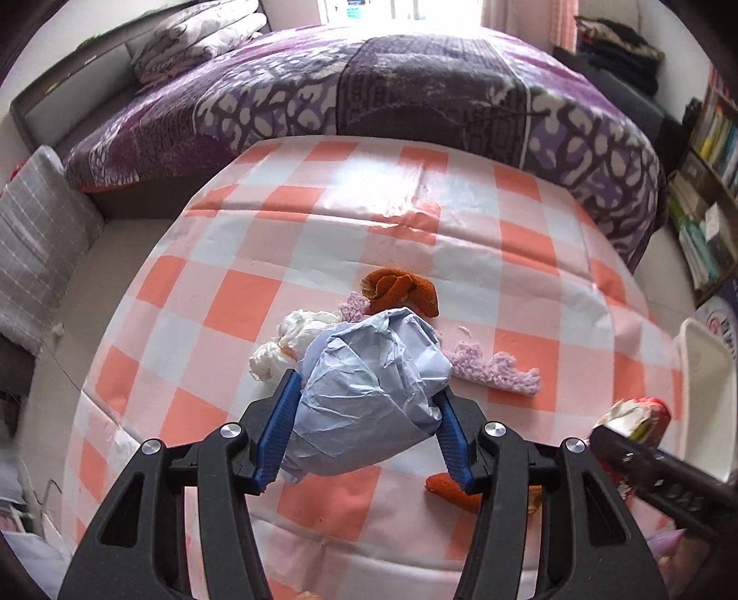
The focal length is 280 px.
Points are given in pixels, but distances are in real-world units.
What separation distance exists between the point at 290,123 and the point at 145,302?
0.325 meters

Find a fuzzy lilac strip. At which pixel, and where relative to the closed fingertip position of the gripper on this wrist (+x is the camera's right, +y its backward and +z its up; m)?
(493, 369), offset (0.087, -0.042, -0.008)

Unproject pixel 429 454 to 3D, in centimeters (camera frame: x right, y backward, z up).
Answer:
(4.1, -15.8, -9.4)

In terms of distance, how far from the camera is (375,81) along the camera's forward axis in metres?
0.293

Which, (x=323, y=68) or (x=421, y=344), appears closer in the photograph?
(x=421, y=344)

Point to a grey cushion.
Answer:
[36, 244]

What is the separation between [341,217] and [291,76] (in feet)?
0.989

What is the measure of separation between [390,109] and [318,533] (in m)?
0.448

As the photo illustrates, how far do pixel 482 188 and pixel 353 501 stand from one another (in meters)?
0.302

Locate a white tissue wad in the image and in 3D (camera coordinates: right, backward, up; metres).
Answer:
[295, 336], at (-0.040, -0.165, -0.018)

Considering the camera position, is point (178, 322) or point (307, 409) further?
point (178, 322)

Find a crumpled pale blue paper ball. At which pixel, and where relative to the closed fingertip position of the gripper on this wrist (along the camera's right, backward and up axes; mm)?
[369, 387], offset (2, 34, 6)

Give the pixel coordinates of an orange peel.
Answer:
(398,290)

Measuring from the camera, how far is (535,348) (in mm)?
182

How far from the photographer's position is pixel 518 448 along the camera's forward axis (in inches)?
2.41

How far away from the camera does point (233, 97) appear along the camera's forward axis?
0.342 meters

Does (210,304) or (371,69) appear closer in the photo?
(210,304)

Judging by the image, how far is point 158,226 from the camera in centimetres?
70.6

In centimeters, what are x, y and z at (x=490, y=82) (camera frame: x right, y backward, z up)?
(16.9, -26.2, 29.7)

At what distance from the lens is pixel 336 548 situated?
131 millimetres

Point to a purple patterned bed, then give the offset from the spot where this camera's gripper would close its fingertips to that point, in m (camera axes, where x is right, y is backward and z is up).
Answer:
[392,93], offset (0.039, -0.167, 0.315)

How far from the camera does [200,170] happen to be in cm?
46.4

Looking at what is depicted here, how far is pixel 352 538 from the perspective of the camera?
13.4cm
